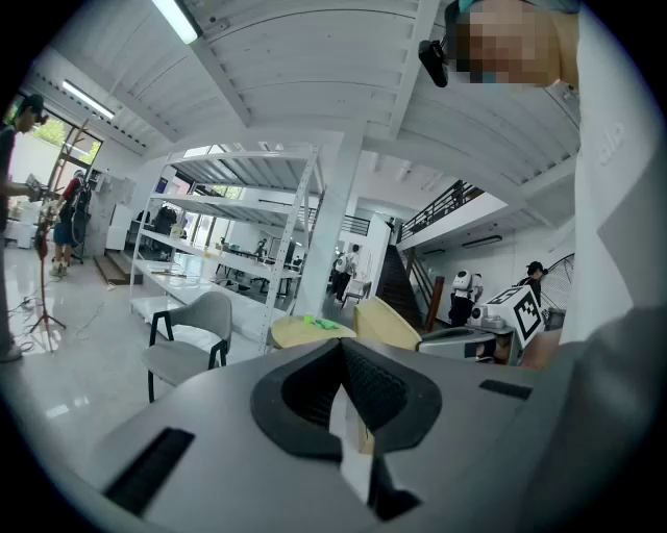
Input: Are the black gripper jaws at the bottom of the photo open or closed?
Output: The gripper looks open, with a gap between its jaws.
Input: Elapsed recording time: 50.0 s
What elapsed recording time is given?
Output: The elapsed recording time is 50.0 seconds.
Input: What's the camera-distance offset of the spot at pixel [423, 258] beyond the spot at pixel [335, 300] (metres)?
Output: 1.14
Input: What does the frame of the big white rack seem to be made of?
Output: The rack's frame seems to be made of painted metal.
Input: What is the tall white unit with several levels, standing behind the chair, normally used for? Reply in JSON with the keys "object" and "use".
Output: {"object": "shelving rack", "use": "storing things on its shelves"}
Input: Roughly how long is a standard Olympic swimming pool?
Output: 50 metres
